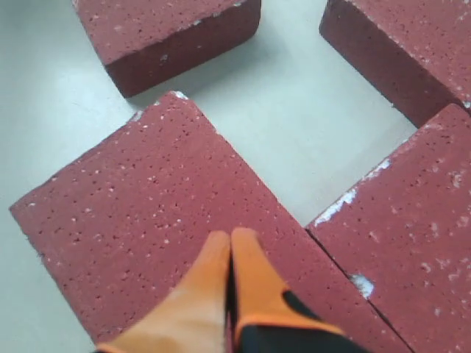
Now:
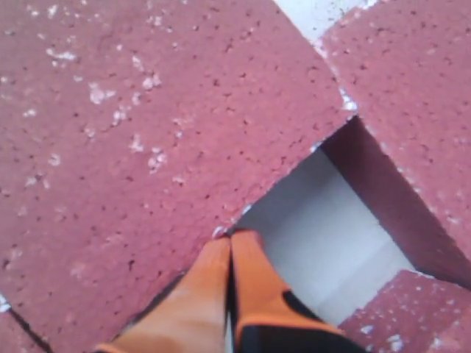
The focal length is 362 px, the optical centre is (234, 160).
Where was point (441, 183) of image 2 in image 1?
[415, 43]
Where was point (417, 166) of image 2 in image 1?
[399, 35]
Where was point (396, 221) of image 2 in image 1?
[400, 91]
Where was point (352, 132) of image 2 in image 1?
[363, 29]
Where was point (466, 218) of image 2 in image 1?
[433, 60]
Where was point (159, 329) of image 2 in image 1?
on the gripper
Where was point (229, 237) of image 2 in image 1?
on the gripper
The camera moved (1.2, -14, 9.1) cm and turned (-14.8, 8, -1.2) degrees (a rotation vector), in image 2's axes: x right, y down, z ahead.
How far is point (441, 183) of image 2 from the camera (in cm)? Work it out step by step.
In image 1: (415, 43)
Lens distortion: small
Corrected for the turn = (415, 43) rotated by (14.8, -8, 1.2) degrees = (377, -57)
Disparity in y = -57 - 183 = -240 px
Pixels from centre = -57 - 160 = -217 px
Depth = (focal length * move down - pixels from centre * move ahead) / disparity = (362 * (-14) - (-217) * 9.1) / (-240) = (-5068 - (-1974.7)) / (-240) = -3093.3 / (-240) = 12.9 cm
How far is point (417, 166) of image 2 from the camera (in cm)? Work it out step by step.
In image 1: (399, 35)
Lens distortion: small
Corrected for the turn = (399, 35) rotated by (14.8, -8, 1.2) degrees = (362, -68)
Disparity in y = -68 - 166 = -234 px
Pixels from centre = -68 - 160 = -228 px
Depth = (focal length * move down - pixels from centre * move ahead) / disparity = (362 * (-14) - (-228) * 9.1) / (-234) = (-5068 - (-2074.8)) / (-234) = -2993.2 / (-234) = 12.8 cm
